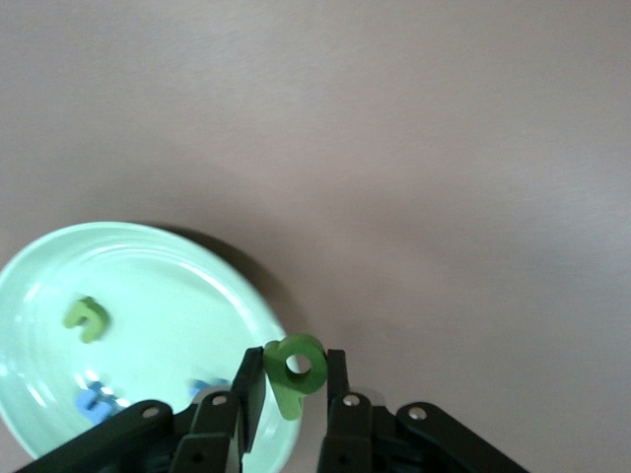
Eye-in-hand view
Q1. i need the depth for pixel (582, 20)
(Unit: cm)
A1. 17.9 centimetres

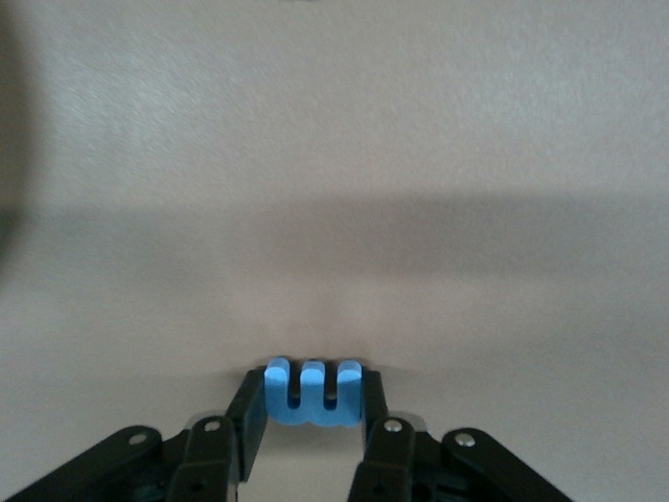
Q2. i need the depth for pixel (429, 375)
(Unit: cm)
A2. 15.9 centimetres

